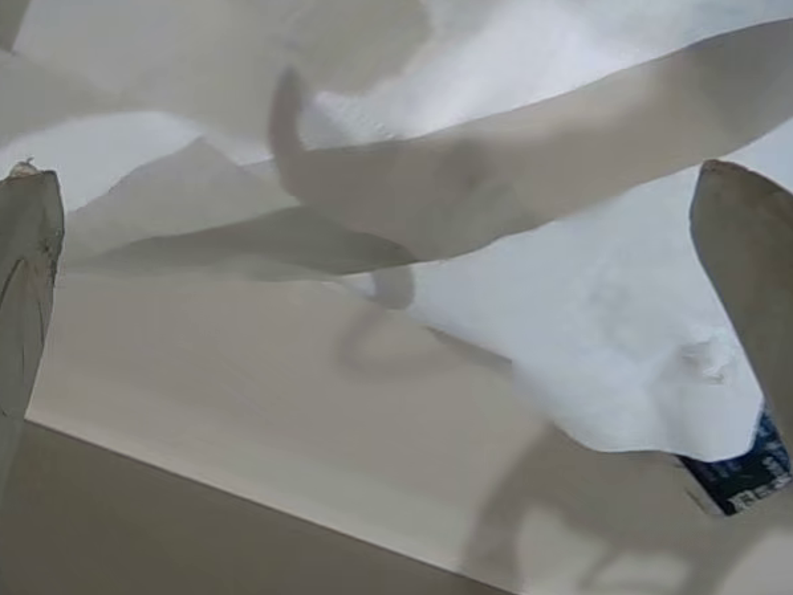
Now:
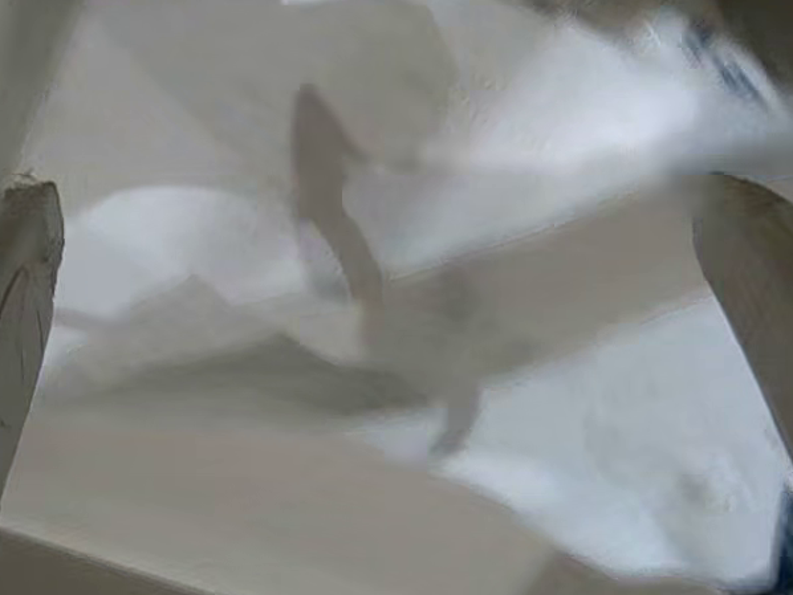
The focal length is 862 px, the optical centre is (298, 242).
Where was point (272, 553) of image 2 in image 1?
[256, 438]
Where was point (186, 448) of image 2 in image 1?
[179, 324]
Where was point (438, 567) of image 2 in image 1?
[417, 459]
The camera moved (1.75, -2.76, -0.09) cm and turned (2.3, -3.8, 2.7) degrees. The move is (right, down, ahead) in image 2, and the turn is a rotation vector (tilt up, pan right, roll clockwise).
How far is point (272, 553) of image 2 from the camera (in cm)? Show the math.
Same point in image 1: (256, 438)
Lens distortion: small
Without the rotation = (256, 438) rotated by (-2.3, 3.8, -2.7) degrees = (323, 475)
Parallax in y = 475 - 553 = -78 px
Pixels from centre = 475 - 242 = 233 px
Depth = (focal length · move down - pixels from centre · move ahead) / parallax = (862 · (-2.76) - 233 · (-0.09)) / (-78) = (-2379.12 - (-20.97)) / (-78) = -2358.15 / (-78) = 30.2 cm
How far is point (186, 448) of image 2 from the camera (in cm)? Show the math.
Same point in image 1: (179, 324)
Lens distortion: small
Without the rotation = (179, 324) rotated by (-2.3, 3.8, -2.7) degrees = (241, 363)
Parallax in y = 363 - 448 = -85 px
Pixels from centre = 363 - 242 = 121 px
Depth = (focal length · move down - pixels from centre · move ahead) / parallax = (862 · (-2.76) - 121 · (-0.09)) / (-85) = (-2379.12 - (-10.89)) / (-85) = -2368.23 / (-85) = 27.9 cm
